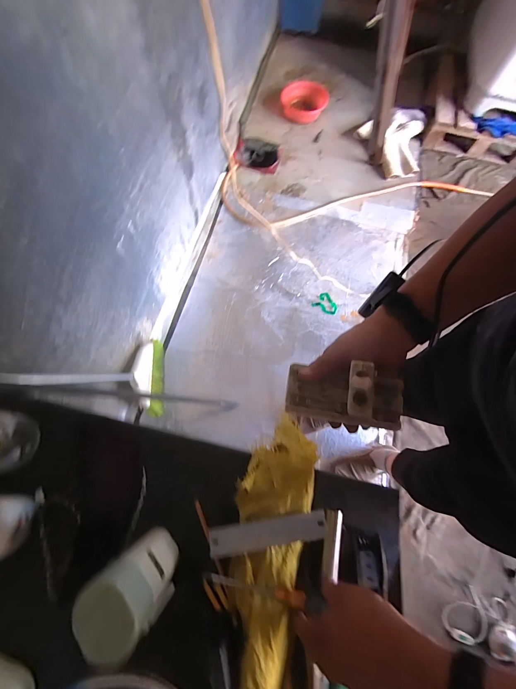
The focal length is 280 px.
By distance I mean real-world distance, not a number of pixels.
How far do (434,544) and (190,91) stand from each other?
176.6cm

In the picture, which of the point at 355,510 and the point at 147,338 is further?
the point at 147,338

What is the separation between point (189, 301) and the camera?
1.234 meters

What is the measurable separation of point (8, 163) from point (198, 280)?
0.817m

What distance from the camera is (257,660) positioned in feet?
1.148

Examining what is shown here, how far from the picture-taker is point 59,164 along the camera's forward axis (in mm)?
553

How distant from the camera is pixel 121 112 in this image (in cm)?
67.8

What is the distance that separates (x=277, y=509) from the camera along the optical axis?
41.7 cm

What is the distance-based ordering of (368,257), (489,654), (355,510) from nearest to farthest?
1. (355,510)
2. (489,654)
3. (368,257)

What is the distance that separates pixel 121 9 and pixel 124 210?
0.401 metres

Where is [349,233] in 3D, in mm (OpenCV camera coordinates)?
(439, -533, 1363)

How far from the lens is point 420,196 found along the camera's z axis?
142.3 centimetres

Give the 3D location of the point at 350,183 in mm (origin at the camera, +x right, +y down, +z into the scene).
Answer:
(466, -814, 1440)

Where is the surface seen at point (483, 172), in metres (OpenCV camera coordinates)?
(1.161, -0.884, 1.465)

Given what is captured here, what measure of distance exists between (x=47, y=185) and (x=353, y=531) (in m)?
0.819

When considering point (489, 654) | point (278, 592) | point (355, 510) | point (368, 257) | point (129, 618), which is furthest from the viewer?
point (368, 257)

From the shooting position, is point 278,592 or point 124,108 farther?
point 124,108

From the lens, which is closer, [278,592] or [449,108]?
[278,592]

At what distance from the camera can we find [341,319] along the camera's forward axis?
1232mm

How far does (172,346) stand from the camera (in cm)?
112.7

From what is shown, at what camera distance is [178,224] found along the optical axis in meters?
1.117

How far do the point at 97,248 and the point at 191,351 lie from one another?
0.515m

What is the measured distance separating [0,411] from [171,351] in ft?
2.297
